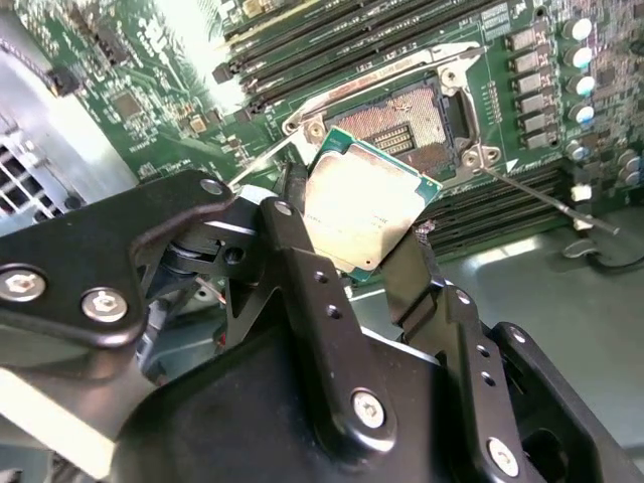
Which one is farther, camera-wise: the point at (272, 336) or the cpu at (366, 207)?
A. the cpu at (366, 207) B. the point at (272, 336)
A. the cpu at (366, 207)

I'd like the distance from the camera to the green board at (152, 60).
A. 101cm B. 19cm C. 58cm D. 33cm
B. 19cm

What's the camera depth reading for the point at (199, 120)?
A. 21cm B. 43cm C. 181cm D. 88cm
A. 21cm

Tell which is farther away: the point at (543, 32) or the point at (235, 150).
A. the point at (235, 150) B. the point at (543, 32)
A. the point at (235, 150)

